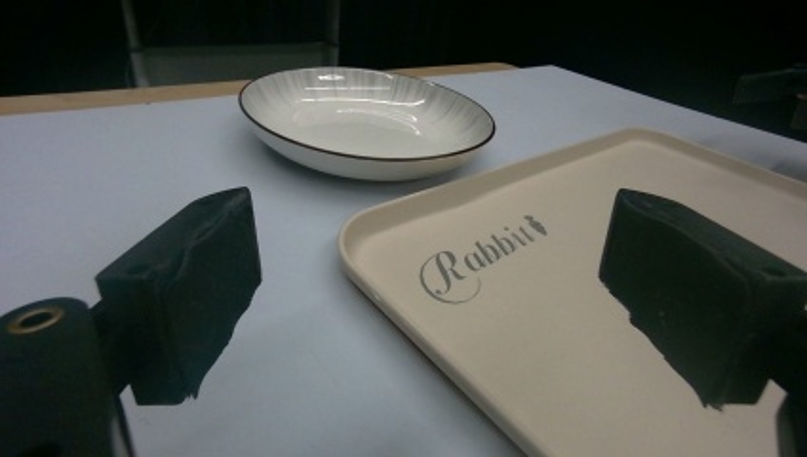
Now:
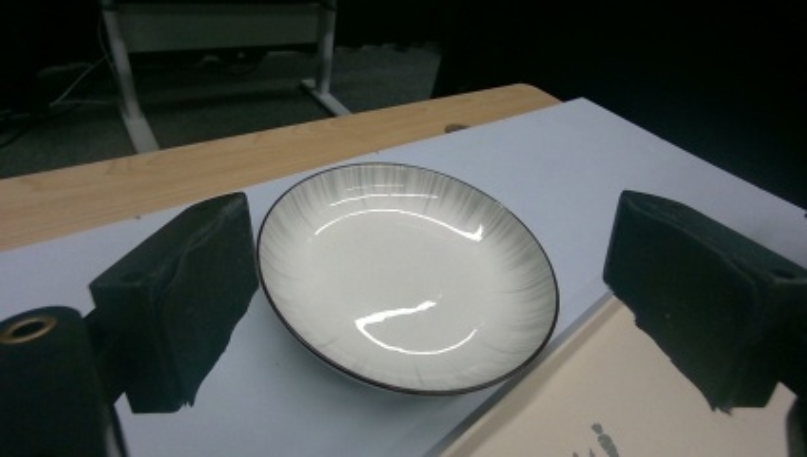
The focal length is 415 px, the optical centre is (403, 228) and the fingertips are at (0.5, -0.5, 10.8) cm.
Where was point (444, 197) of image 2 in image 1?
[413, 96]
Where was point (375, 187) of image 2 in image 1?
[349, 86]
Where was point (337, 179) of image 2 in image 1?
[313, 75]
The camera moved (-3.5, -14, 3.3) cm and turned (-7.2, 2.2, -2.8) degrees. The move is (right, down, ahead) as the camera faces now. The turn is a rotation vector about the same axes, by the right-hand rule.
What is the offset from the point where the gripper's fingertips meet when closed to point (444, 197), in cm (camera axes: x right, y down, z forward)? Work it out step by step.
Match in image 1: (413, 96)
Lens distortion: small
Without the rotation = (413, 96) rotated by (7.2, -2.2, 2.8) degrees = (405, 36)
Shift in y = 36 − 197 = -161 px
Pixels from centre = 36 − 228 = -192 px
Depth = (focal length × move down − pixels from centre × move ahead) / shift = (415 × (-14) − (-192) × 3.3) / (-161) = (-5810 − (-633.6)) / (-161) = -5176.4 / (-161) = 32.2 cm
Right of the camera = (x − centre x) × depth / focal length = (444 − 403) × 32.2 / 415 = 3.2 cm
Down from the camera = (y − centre y) × depth / focal length = (197 − 228) × 32.2 / 415 = -2.4 cm
Offset = (right, down, depth) − fingertips = (3.2, -2.4, 32.2) − (0.5, -0.5, 10.8) = (2.7, -1.9, 21.4) cm
Would closing now pinch that exact spot? no
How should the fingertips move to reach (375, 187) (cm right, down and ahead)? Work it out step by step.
Match in image 1: (349, 86)
Lens distortion: small
Without the rotation = (349, 86) rotated by (7.2, -2.2, 2.8) degrees = (338, 21)
Shift in y = 21 − 187 = -166 px
Pixels from centre = 21 − 228 = -207 px
Depth = (focal length × move down − pixels from centre × move ahead) / shift = (415 × (-14) − (-207) × 3.3) / (-166) = (-5810 − (-683.1)) / (-166) = -5126.9 / (-166) = 30.9 cm
Right of the camera = (x − centre x) × depth / focal length = (375 − 403) × 30.9 / 415 = -2.1 cm
Down from the camera = (y − centre y) × depth / focal length = (187 − 228) × 30.9 / 415 = -3.1 cm
Offset = (right, down, depth) − fingertips = (-2.1, -3.1, 30.9) − (0.5, -0.5, 10.8) = (-2.6, -2.6, 20.1) cm
Would closing now pinch that exact spot? no
